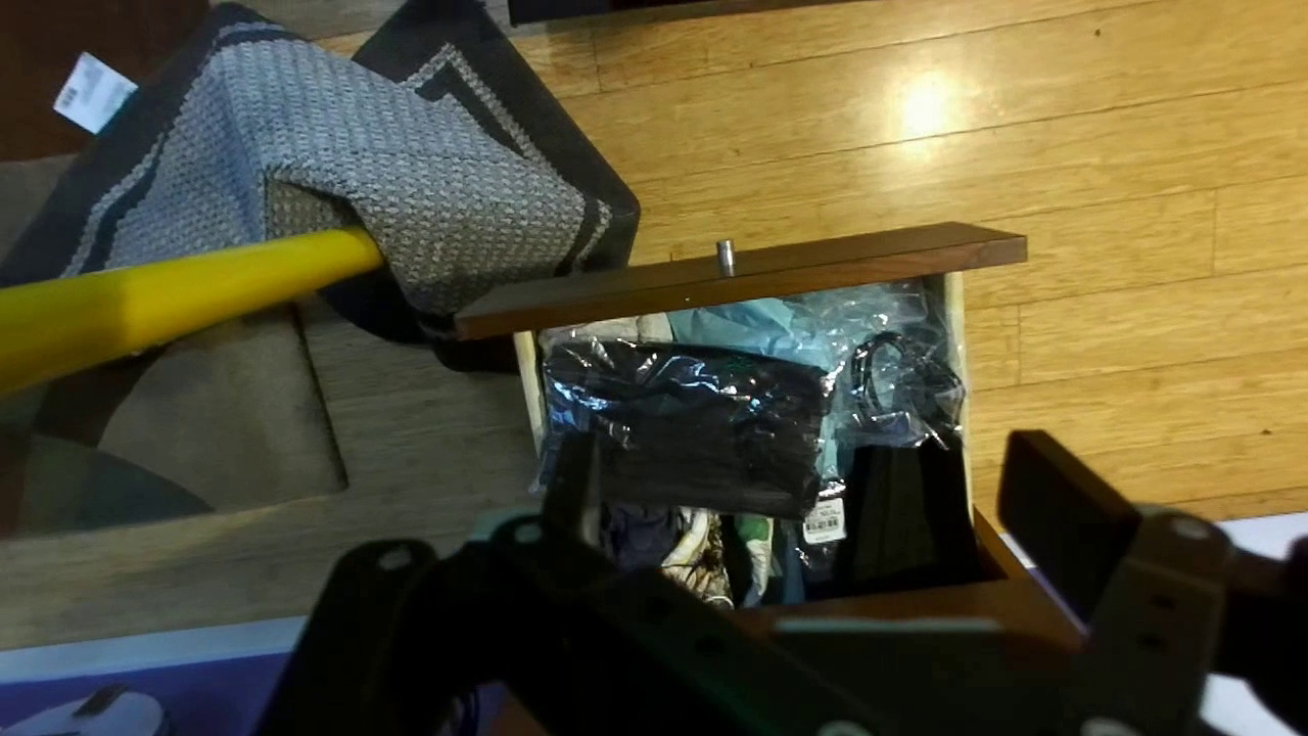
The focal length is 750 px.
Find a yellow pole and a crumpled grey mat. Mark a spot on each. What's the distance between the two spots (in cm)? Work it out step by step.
Yellow pole: pixel (205, 291), depth ≈ 68.3 cm
Crumpled grey mat: pixel (409, 194), depth ≈ 99.7 cm
Gap in the image plane ≈ 18.2 cm
Depth gap = 99.7 − 68.3 = 31.4 cm
Distance = √(gap in the image plane² + depth gap²) = √(18.2² + 31.4²) = 36.3 cm
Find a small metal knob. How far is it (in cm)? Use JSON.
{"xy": [726, 259], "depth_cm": 49.6}
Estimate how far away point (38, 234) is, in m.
1.22
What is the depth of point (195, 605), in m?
1.38
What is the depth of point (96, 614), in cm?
138.9
